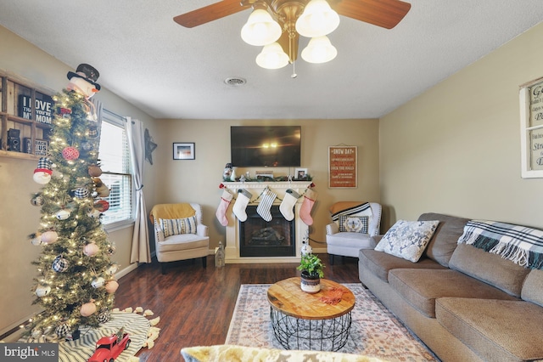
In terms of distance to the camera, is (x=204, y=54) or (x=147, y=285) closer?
(x=204, y=54)

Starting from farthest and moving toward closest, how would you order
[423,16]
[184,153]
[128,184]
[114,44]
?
[184,153]
[128,184]
[114,44]
[423,16]

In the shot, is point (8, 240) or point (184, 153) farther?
point (184, 153)

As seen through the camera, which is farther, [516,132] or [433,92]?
[433,92]

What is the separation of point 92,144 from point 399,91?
136 inches

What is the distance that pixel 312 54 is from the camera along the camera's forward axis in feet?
4.56

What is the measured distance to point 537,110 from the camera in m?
1.91

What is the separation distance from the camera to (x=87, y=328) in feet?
6.93

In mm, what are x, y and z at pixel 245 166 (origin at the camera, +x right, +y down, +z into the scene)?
(-471, -255, 4441)

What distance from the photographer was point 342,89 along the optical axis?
3.10 meters

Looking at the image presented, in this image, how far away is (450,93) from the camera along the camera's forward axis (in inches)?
109

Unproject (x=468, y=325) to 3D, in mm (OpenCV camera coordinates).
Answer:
(1153, 841, 1426)

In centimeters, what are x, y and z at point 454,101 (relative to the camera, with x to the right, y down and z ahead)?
(203, -88, 271)

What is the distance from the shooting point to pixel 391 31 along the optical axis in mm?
1920

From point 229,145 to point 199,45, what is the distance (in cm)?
241

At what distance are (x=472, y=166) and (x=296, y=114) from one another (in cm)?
253

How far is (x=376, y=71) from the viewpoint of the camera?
2607mm

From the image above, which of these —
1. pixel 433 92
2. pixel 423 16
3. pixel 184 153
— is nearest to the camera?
pixel 423 16

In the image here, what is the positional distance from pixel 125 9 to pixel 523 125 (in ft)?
10.4

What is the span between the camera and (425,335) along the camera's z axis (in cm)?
181

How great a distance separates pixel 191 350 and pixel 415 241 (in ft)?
8.38

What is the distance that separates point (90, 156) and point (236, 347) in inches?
81.1

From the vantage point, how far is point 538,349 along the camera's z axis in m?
1.17
